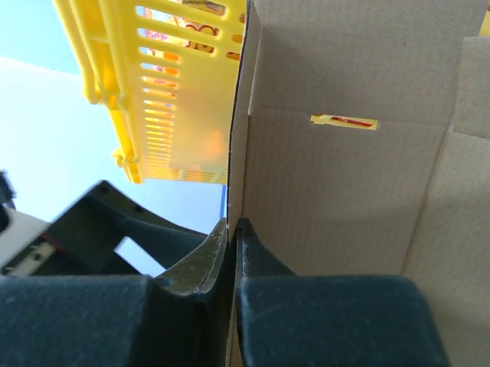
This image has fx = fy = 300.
For the box seen at (390, 199) to get to the basket seen at (165, 92), it must be dragged across the image to the left.
Considering only the image's vertical axis, the way the basket seen at (165, 92) lies from the box seen at (390, 199) is up.
the basket seen at (165, 92) is the destination; in depth from the camera, the box seen at (390, 199) goes farther
